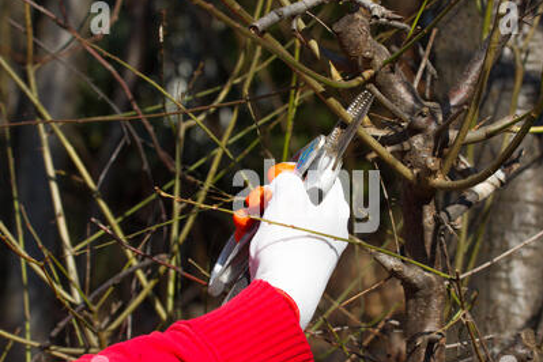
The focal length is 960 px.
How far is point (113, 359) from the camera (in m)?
0.729
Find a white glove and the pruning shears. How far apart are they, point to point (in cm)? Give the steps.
White glove: at (300, 247), depth ≈ 81.0 cm
Pruning shears: at (315, 184), depth ≈ 82.6 cm
Gap across the image ≈ 5.5 cm
Depth gap = 82.6 − 81.0 = 1.6 cm
Distance = √(gap across the image² + depth gap²) = √(5.5² + 1.6²) = 5.7 cm
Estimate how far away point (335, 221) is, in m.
0.830
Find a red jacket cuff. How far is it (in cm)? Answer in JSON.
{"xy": [259, 343], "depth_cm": 74.2}
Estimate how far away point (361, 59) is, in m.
0.822
